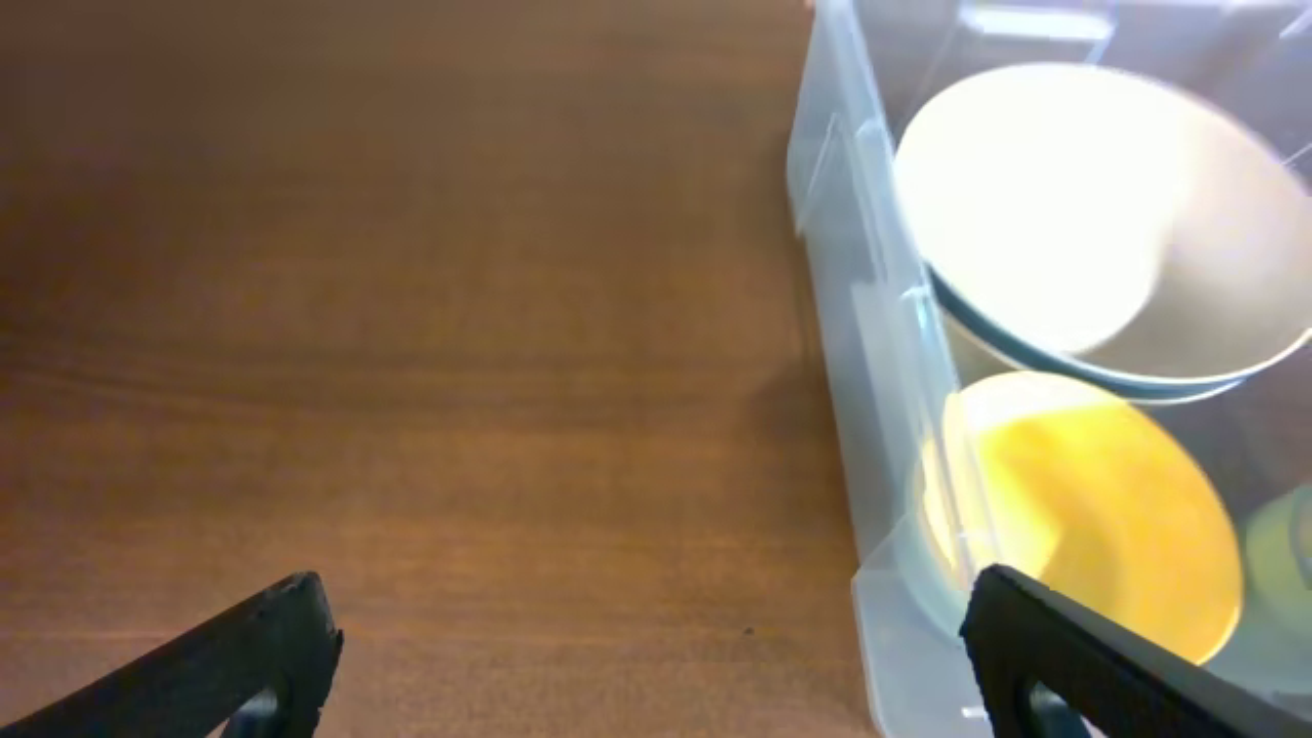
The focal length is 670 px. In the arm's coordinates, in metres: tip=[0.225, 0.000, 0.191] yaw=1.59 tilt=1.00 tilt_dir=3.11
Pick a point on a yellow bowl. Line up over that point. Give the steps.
Yellow bowl: at (1103, 505)
Going straight down, the gripper lands at: (617, 713)
Error right in the picture ~ 0.206 m
Error up in the picture ~ 0.078 m
Picture right, in the arm's axes = (cos(yaw), sin(yaw)) = (cos(1.59), sin(1.59)) = (-0.019, 1.000)
Picture up, in the arm's axes = (-sin(yaw), cos(yaw)) = (-1.000, -0.019)
Move = error right * picture right + error up * picture up = 0.206 * (-0.019, 1.000) + 0.078 * (-1.000, -0.019) = (-0.082, 0.205) m
New position = tip + move = (0.225, 0.000) + (-0.082, 0.205) = (0.143, 0.205) m
Distance to move = sqrt((-0.082)**2 + 0.205**2) = 0.221 m
Lined up already (within 0.02 m)? 0.221 >= 0.02, so no
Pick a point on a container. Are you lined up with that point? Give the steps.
Container: at (894, 48)
Going straight down, the gripper lands at: (617, 713)
Error right in the picture ~ 0.148 m
Error up in the picture ~ 0.340 m
Picture right, in the arm's axes = (cos(yaw), sin(yaw)) = (cos(1.59), sin(1.59)) = (-0.019, 1.000)
Picture up, in the arm's axes = (-sin(yaw), cos(yaw)) = (-1.000, -0.019)
Move = error right * picture right + error up * picture up = 0.148 * (-0.019, 1.000) + 0.340 * (-1.000, -0.019) = (-0.343, 0.142) m
New position = tip + move = (0.225, 0.000) + (-0.343, 0.142) = (-0.118, 0.142) m
Distance to move = sqrt((-0.343)**2 + 0.142**2) = 0.371 m
Lined up (within 0.02 m)? 0.371 >= 0.02, so no
